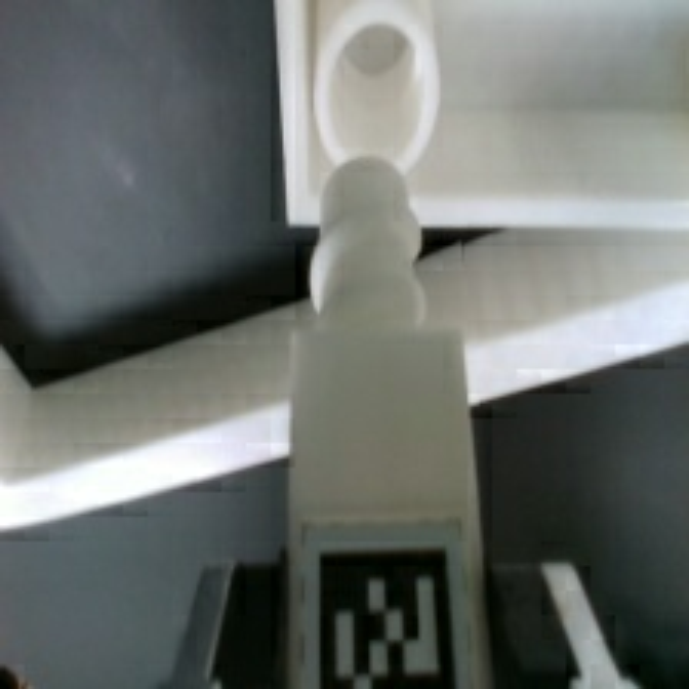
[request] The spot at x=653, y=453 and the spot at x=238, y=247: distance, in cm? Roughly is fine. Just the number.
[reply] 23
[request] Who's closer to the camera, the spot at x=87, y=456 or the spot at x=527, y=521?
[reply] spot at x=87, y=456
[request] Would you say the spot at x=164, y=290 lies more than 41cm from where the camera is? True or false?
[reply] False
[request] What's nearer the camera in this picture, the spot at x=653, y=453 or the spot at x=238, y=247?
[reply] spot at x=238, y=247
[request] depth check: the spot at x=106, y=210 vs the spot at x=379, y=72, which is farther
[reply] spot at x=106, y=210
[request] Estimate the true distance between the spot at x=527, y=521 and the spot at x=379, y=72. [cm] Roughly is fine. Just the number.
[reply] 21
